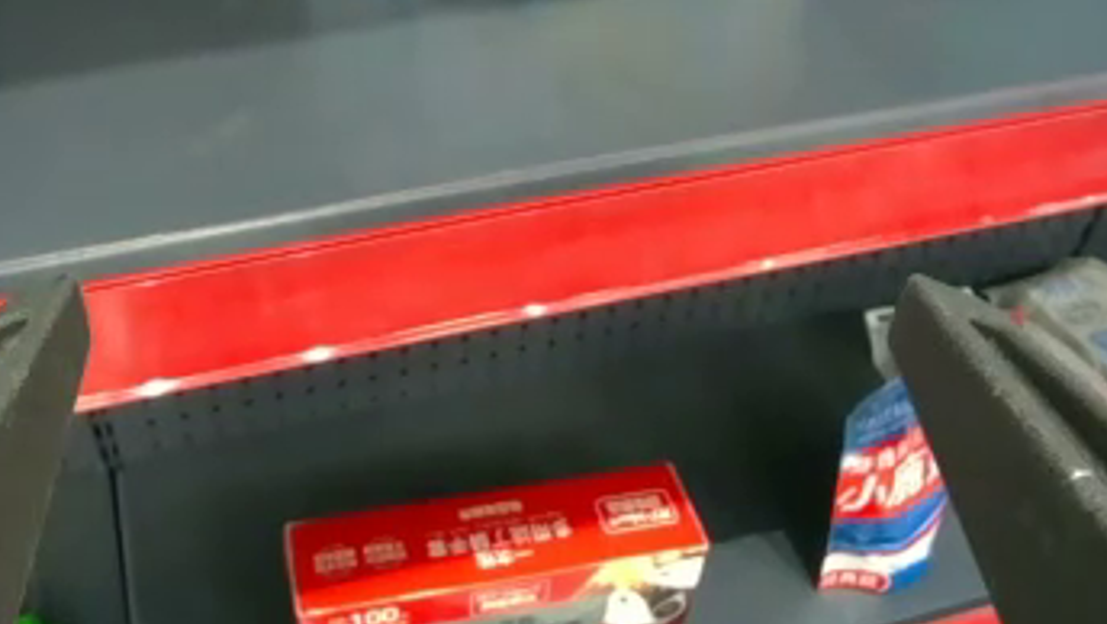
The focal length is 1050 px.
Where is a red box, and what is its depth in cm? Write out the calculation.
Pixel: (522, 583)
Opposite edges: (300, 623), (704, 558)
Apparent size = sqrt((704 - 300)^2 + (623 - 558)^2) = 409 px
Physical size: about 23.8 cm
Distance = focal length * physical size / apparent size = 1050 * 23.8 / 409 = 61.1 cm
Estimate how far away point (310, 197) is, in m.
0.34
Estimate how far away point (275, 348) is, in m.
0.35
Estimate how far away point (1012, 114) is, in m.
0.39
